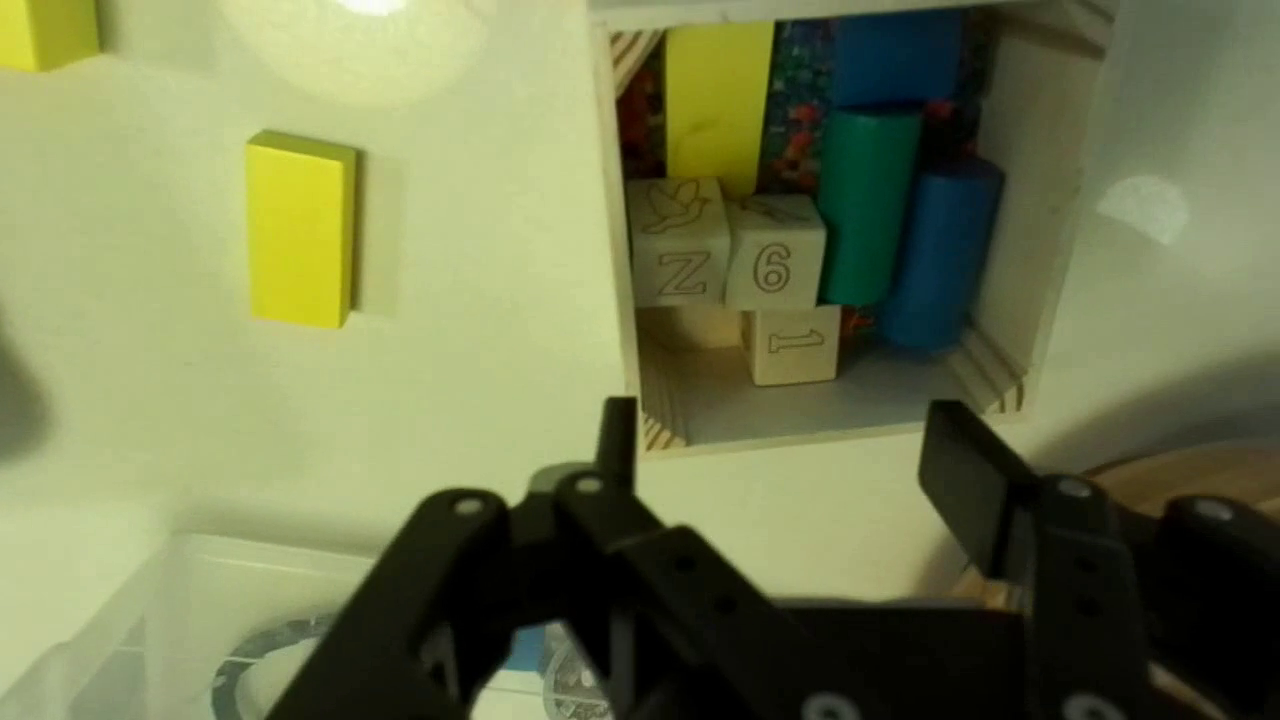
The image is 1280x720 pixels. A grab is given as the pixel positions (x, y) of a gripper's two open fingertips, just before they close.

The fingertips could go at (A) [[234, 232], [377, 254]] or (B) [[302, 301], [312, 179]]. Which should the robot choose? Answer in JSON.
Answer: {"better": "A", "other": "too_narrow"}

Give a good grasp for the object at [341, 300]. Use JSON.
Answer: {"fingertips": [[221, 214], [389, 243]]}

